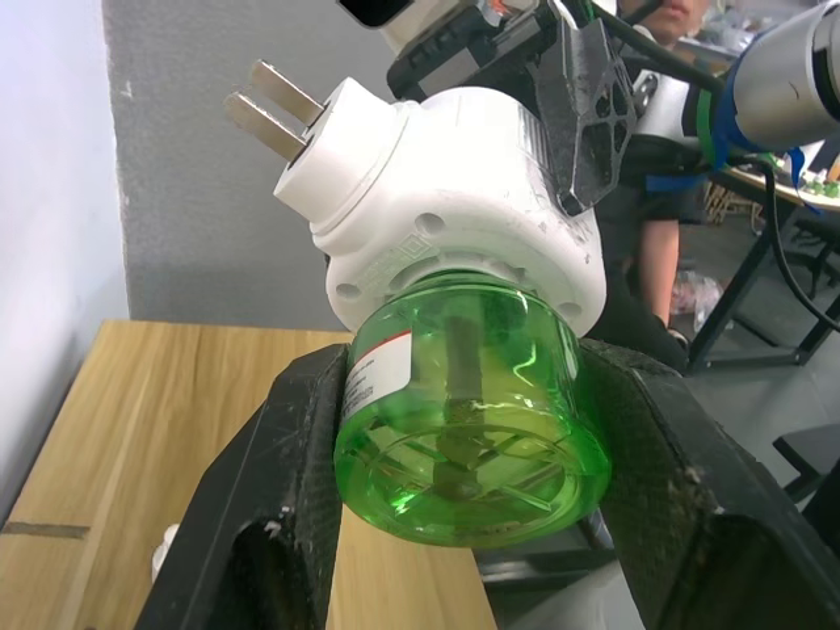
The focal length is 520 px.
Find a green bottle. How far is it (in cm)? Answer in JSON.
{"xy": [461, 419], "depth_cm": 6.9}
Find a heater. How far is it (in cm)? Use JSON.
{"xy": [446, 197], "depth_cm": 9.0}
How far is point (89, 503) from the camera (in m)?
0.327
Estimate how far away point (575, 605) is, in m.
0.411
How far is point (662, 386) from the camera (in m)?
0.070
